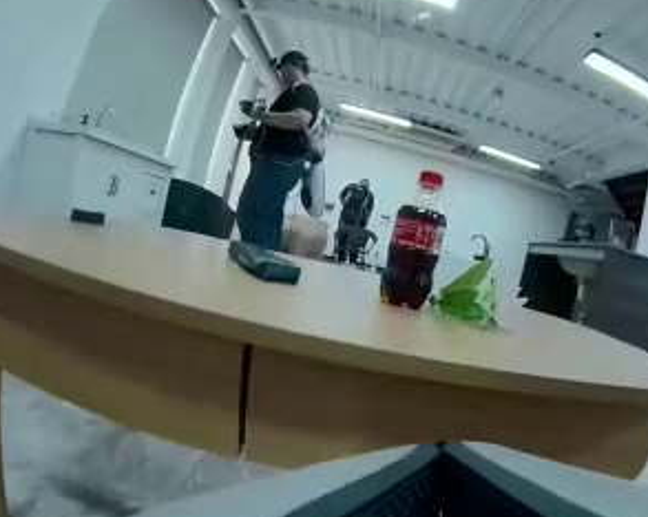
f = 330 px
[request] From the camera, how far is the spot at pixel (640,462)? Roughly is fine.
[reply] Around 20cm.
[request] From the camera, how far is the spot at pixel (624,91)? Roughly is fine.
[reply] Around 254cm.
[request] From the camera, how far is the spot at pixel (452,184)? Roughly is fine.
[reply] Around 508cm.
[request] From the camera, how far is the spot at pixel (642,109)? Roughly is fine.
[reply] Around 263cm.
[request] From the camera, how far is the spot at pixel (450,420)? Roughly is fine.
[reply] Around 23cm.
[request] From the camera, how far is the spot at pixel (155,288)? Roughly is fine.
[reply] Around 26cm.
